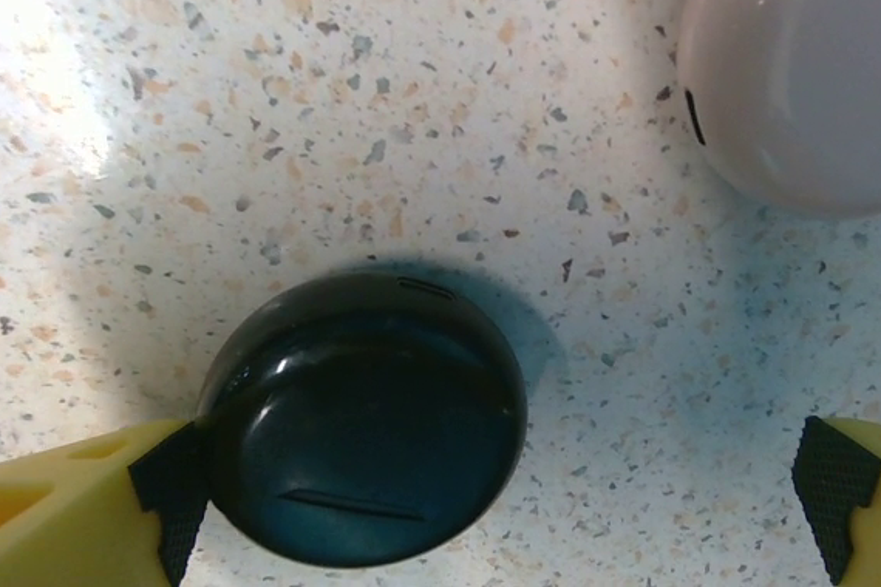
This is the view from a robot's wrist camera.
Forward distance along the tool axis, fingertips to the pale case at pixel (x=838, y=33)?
0.9 centimeters

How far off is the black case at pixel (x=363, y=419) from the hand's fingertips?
2.3 centimeters

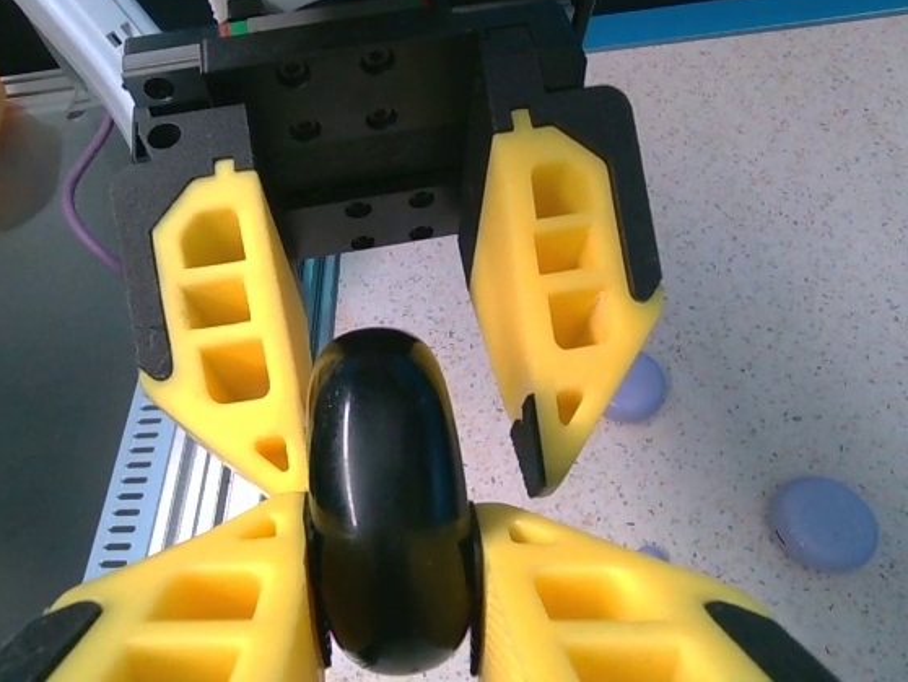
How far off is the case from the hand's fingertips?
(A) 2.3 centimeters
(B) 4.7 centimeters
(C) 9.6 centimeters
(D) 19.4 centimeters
(A) 2.3 centimeters

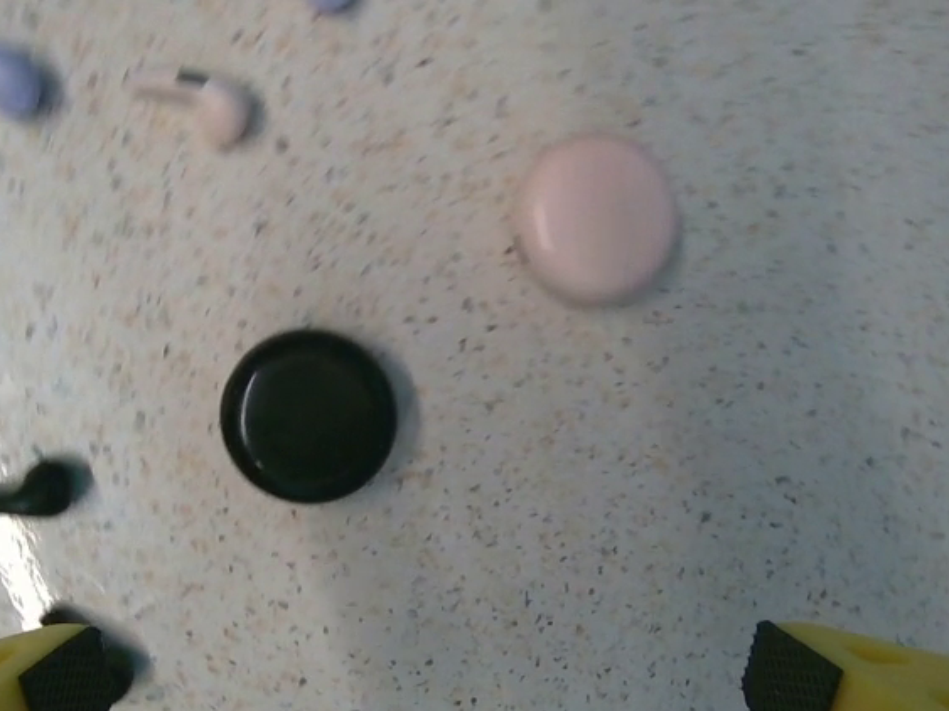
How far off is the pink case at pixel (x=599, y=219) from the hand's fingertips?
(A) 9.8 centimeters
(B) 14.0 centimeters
(B) 14.0 centimeters

